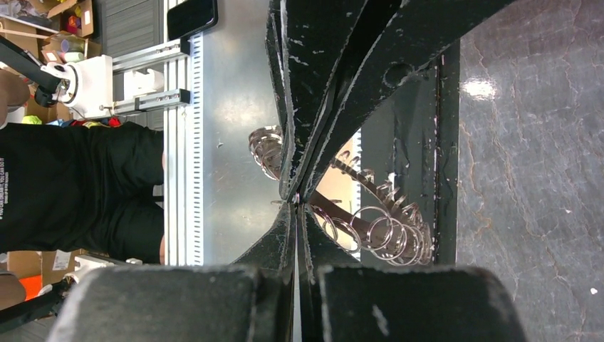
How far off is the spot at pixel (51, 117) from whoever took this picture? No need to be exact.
205 centimeters
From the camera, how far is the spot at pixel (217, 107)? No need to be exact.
65 centimeters
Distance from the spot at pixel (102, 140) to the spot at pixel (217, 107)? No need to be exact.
46 centimeters
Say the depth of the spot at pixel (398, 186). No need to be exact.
47 centimeters
